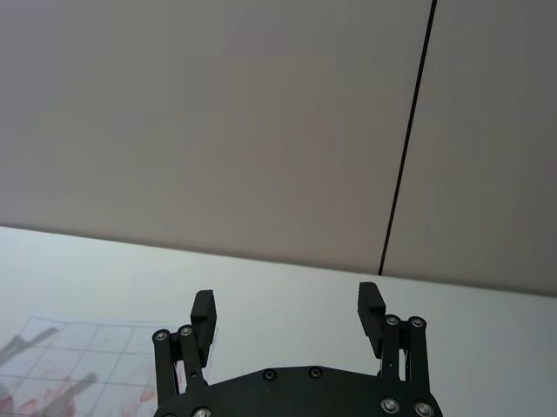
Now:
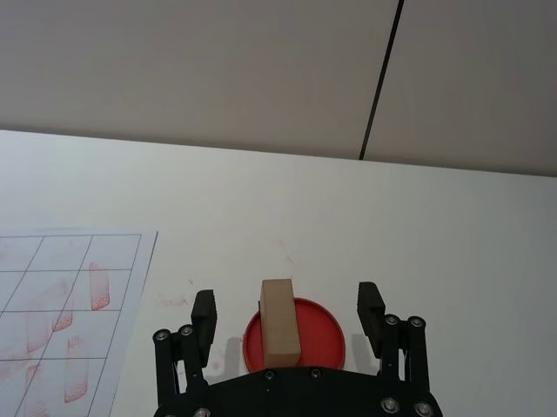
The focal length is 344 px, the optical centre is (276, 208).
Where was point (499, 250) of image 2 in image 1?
[498, 361]
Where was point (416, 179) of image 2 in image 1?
[425, 294]
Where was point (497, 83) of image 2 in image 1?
[481, 223]
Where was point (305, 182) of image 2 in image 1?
[332, 293]
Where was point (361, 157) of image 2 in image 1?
[380, 273]
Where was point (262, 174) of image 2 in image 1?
[298, 284]
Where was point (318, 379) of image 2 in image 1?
on the gripper
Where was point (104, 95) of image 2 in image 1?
[184, 219]
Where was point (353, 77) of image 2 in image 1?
[369, 215]
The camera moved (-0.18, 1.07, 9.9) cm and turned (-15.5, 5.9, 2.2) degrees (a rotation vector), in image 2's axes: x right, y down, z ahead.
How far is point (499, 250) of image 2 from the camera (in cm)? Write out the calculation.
In image 1: (498, 361)
Lens distortion: small
With the camera's turn undone = (498, 361) rotated by (15.5, -5.9, -2.2) degrees = (441, 247)
Shift in x = 441 − 499 = -58 px
Pixels from centre = 441 − 276 = 165 px
Depth = (focal length × move right − pixels from centre × move ahead) / shift = (344 × (-0.18) − 165 × 9.9) / (-58) = (-61.92 − 1633.5) / (-58) = -1695.42 / (-58) = 29.2 cm
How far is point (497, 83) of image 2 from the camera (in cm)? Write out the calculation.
In image 1: (481, 223)
Lens distortion: small
With the camera's turn undone = (481, 223) rotated by (15.5, -5.9, -2.2) degrees = (439, 123)
Shift in x = 439 − 497 = -58 px
Pixels from centre = 439 − 276 = 163 px
Depth = (focal length × move right − pixels from centre × move ahead) / shift = (344 × (-0.18) − 163 × 9.9) / (-58) = (-61.92 − 1613.7) / (-58) = -1675.62 / (-58) = 28.9 cm
